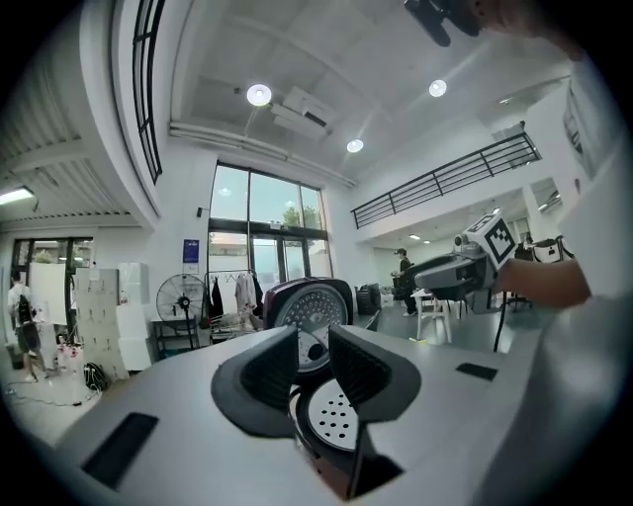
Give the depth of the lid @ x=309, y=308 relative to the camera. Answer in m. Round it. 0.4 m
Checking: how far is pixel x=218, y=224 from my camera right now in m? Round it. 3.0 m
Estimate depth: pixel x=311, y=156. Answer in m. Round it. 4.6 m
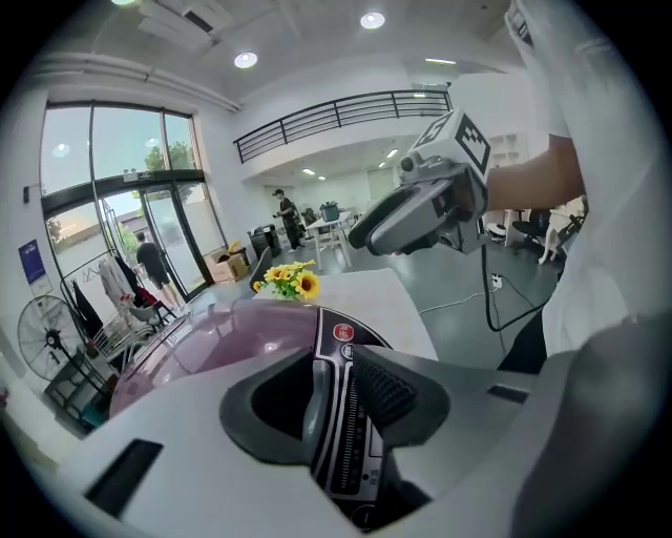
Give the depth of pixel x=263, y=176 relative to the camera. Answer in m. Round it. 4.9 m
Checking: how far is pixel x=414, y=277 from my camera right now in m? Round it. 1.9 m
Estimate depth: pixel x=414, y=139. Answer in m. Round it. 3.3 m
